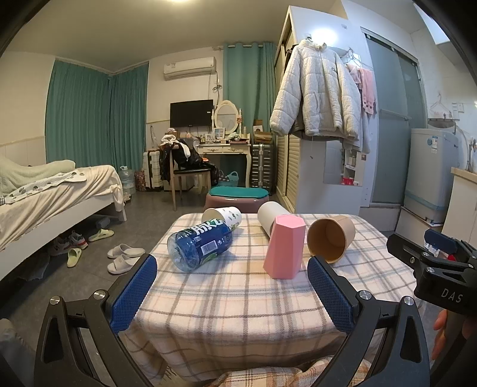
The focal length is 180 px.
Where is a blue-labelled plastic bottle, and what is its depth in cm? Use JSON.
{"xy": [196, 245], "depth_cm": 28.7}
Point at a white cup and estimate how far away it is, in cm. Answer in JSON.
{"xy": [231, 215], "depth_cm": 41.6}
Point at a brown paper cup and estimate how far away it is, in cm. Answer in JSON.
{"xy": [330, 235], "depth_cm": 36.0}
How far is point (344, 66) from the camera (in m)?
0.87
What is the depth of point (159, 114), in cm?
277.2
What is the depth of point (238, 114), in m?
2.56
